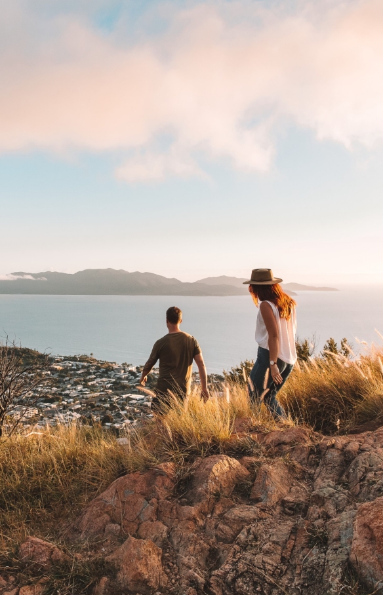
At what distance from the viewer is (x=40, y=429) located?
756cm

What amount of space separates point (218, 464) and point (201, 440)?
0.56 metres

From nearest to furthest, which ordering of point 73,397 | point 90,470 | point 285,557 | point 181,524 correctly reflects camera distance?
point 285,557 → point 181,524 → point 90,470 → point 73,397

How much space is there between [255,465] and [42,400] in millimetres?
13844

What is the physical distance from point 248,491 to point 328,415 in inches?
119

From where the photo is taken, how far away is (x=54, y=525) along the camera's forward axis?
3957 millimetres

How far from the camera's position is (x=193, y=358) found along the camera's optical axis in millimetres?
6922

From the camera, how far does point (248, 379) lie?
18.7ft

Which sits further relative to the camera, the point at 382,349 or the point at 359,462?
the point at 382,349

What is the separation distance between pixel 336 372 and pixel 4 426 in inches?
235

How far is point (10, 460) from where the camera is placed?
18.3 feet

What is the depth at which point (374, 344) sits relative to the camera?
8.48m

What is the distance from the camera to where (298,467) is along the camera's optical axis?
12.5ft

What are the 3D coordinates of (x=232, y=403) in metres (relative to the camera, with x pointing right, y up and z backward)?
(0.58, -1.52, -5.89)

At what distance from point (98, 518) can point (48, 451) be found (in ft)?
7.08

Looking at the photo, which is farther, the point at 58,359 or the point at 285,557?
the point at 58,359

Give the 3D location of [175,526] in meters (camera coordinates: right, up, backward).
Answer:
(-0.13, -1.82, -3.29)

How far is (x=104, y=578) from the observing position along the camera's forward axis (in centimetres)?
284

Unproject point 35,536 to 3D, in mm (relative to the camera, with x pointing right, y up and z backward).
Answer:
(-1390, -2134, -3691)

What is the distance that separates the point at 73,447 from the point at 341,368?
474 centimetres

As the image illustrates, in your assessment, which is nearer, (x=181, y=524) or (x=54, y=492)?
(x=181, y=524)

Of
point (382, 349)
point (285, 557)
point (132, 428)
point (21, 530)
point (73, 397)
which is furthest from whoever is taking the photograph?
point (73, 397)

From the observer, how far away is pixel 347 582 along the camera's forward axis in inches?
92.7
